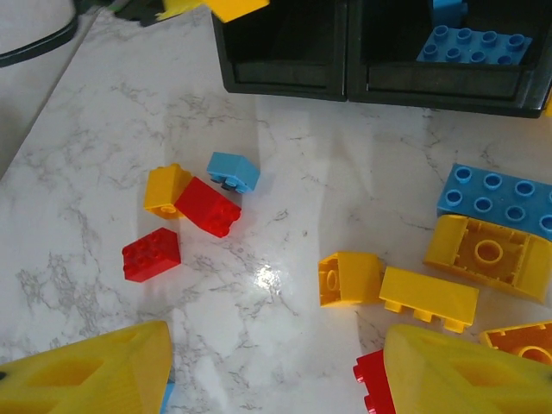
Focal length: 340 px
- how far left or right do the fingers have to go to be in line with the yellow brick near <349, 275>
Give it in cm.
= right by 4.4
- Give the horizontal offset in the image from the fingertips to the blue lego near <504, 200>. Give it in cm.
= right by 12.9
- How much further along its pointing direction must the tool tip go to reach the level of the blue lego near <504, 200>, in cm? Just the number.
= 10.9
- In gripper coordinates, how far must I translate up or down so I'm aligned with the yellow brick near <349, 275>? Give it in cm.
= down by 5.2
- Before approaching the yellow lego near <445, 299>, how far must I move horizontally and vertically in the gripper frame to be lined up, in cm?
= right by 8.9, down by 4.7
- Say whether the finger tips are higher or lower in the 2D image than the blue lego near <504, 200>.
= lower
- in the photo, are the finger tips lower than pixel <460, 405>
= no
